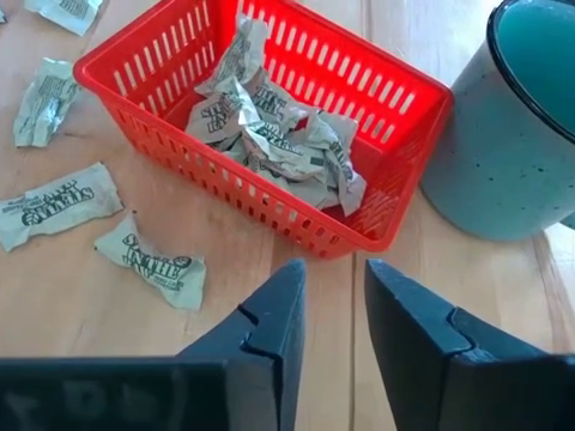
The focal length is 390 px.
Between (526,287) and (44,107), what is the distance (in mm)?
289

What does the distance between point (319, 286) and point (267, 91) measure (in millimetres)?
121

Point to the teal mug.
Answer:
[560, 120]

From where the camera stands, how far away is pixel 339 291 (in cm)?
20.4

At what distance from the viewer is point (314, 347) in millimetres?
188

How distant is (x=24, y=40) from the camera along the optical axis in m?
0.240

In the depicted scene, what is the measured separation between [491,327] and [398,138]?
0.182 meters

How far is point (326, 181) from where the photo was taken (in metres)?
0.213

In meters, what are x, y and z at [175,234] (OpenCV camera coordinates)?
(-0.056, 0.009, 0.202)

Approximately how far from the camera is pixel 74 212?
192 millimetres

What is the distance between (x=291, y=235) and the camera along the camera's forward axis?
0.199m

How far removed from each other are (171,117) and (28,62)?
0.293 feet

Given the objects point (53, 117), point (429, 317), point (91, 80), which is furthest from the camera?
point (53, 117)

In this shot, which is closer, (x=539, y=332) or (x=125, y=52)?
(x=125, y=52)

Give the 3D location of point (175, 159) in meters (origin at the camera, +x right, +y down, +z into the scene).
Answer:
(-0.055, -0.027, 0.196)

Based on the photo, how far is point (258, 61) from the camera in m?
0.228

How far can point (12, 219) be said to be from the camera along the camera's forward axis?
181mm
